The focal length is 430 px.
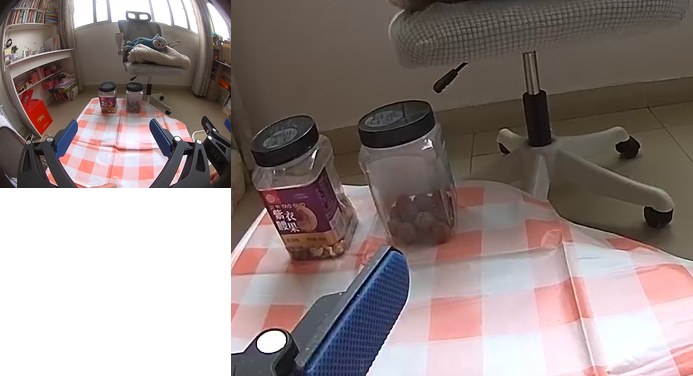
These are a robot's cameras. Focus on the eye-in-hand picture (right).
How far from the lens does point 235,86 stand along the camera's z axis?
1320 millimetres

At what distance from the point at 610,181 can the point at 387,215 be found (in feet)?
1.665

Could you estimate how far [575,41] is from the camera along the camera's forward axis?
56.2 centimetres

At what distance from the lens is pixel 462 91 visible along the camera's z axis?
1401mm

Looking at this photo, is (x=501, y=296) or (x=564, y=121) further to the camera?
(x=564, y=121)

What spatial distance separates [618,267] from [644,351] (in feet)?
0.379

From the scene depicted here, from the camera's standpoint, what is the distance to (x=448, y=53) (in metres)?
0.549

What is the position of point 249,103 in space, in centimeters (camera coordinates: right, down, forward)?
(-79.6, -26.8, 143.7)

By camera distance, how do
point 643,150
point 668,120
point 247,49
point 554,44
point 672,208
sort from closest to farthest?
point 554,44, point 672,208, point 643,150, point 668,120, point 247,49

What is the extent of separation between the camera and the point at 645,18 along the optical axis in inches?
21.72

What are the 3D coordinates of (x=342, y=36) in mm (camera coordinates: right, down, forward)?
(-406, -462, 1310)

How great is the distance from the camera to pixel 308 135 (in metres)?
0.506

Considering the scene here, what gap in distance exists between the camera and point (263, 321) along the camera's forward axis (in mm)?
483

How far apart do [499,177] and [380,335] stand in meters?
0.865

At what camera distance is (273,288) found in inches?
21.00

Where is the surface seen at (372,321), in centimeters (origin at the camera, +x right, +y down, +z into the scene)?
(-2.3, 3.2, 10.2)

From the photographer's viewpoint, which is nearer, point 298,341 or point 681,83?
point 298,341

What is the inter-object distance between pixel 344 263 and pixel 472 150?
0.845m

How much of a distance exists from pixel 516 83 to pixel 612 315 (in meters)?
1.089

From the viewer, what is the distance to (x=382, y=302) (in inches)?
4.21

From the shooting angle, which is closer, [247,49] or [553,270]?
[553,270]

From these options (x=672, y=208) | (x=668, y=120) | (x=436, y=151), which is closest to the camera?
(x=436, y=151)

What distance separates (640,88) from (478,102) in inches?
21.41
